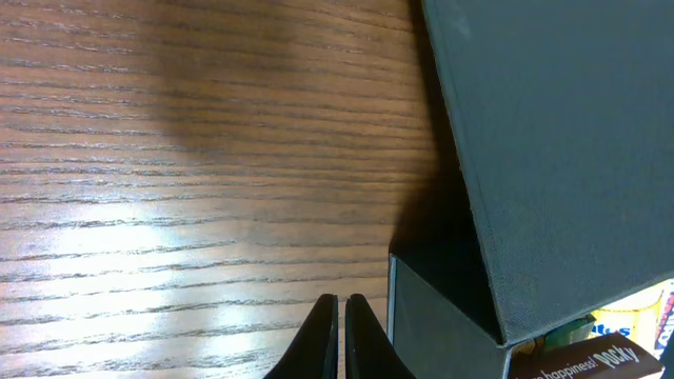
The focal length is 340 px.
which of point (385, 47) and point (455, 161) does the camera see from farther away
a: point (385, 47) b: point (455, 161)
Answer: b: point (455, 161)
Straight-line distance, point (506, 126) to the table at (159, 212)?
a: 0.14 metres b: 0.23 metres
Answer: a: 0.14 metres
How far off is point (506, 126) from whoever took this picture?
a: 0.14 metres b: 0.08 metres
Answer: a: 0.14 metres
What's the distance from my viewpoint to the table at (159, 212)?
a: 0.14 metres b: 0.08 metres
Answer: a: 0.14 metres
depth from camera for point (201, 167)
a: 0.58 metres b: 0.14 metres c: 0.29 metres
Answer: b: 0.14 metres
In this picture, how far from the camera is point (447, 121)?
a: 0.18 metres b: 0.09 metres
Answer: a: 0.18 metres
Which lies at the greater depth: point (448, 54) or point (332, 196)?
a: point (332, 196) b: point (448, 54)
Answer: a: point (332, 196)
